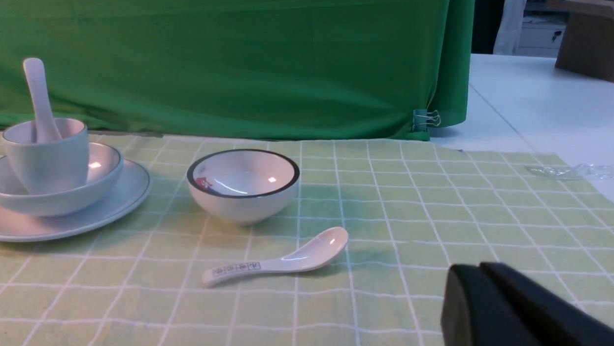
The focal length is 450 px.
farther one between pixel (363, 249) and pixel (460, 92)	Pixel (460, 92).
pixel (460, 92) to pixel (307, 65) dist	240 millimetres.
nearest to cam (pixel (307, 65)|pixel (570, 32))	Pixel (307, 65).
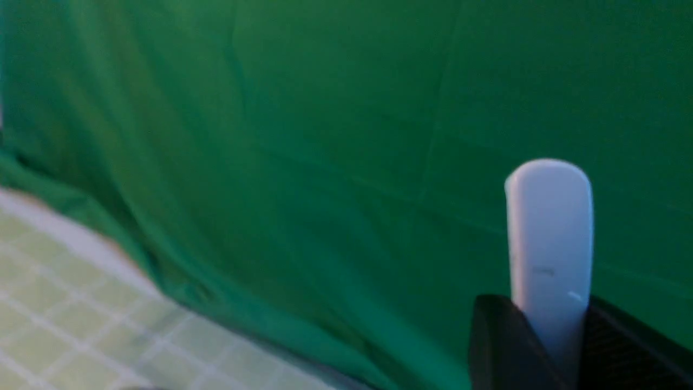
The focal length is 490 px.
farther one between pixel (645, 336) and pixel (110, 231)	Pixel (110, 231).
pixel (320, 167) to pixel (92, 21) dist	292 millimetres.
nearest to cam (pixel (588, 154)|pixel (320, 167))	Pixel (588, 154).
